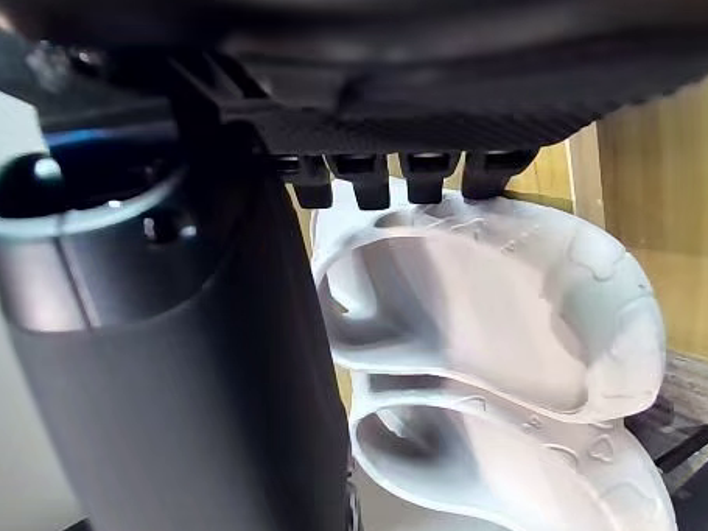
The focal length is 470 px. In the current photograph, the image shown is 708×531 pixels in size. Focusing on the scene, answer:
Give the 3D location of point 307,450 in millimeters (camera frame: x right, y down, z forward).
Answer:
(-7, 28, 71)

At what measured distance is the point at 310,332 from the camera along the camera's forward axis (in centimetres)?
7.5

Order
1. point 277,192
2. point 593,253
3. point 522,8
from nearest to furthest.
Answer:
point 522,8 < point 277,192 < point 593,253

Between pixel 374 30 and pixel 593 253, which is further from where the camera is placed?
pixel 593 253

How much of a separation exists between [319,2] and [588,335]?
3.97 inches

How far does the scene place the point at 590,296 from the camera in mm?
111

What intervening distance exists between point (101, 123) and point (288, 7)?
0.99 inches

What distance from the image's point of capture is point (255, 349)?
62 millimetres

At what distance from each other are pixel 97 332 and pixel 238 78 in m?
0.035

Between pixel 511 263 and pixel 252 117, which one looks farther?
pixel 511 263

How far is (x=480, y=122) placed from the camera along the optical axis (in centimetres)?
6.5

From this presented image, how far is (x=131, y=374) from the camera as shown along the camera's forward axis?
0.059 m

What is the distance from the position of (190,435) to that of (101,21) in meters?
0.049

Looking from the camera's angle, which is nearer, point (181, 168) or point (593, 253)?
point (181, 168)

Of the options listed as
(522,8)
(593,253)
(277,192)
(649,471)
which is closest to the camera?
(522,8)

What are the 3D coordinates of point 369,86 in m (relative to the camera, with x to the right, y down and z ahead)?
(0.002, -0.022, 0.057)

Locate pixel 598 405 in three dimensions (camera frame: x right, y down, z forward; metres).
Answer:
(0.065, 0.037, 0.121)

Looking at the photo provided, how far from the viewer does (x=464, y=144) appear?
0.241 ft

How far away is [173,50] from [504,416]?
0.127 metres

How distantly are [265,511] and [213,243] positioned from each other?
1.54 inches

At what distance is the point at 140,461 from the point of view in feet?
0.206

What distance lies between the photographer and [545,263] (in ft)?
0.361

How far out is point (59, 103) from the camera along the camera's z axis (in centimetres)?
5.5
